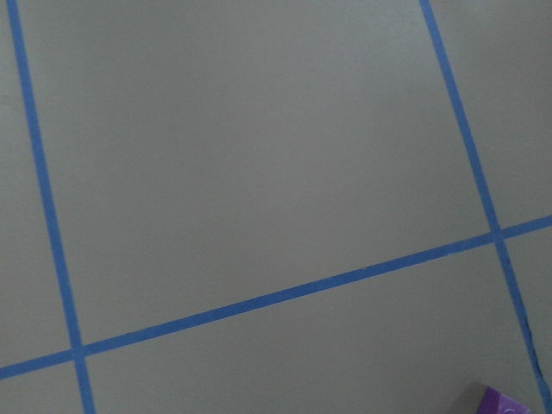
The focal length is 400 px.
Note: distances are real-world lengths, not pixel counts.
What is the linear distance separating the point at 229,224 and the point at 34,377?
21.9 centimetres

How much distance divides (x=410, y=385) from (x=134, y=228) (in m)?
0.291

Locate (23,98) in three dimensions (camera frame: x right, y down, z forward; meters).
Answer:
(-0.239, -0.105, 0.378)

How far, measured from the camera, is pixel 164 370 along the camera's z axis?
0.359 meters

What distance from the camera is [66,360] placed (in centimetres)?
35.6

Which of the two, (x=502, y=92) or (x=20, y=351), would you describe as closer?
(x=20, y=351)

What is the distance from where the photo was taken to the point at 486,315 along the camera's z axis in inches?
14.82

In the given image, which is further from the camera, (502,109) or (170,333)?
(502,109)

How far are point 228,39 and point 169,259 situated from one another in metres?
0.220

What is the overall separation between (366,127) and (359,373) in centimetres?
23.1

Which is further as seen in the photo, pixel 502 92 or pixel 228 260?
pixel 502 92

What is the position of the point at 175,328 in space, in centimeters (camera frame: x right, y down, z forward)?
(-9.1, 10.7, 36.3)

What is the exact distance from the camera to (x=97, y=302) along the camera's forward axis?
0.362 m

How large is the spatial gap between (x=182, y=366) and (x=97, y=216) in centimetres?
15.6

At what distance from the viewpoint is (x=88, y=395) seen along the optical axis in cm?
35.4

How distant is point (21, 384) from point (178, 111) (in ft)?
0.926

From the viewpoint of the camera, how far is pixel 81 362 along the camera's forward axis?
0.356 meters

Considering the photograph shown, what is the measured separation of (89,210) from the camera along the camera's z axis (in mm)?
370

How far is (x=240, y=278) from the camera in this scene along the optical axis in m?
0.370

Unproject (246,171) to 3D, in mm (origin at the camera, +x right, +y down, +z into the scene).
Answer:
(-29, -36, 380)

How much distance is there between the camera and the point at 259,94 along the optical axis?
38.8 cm
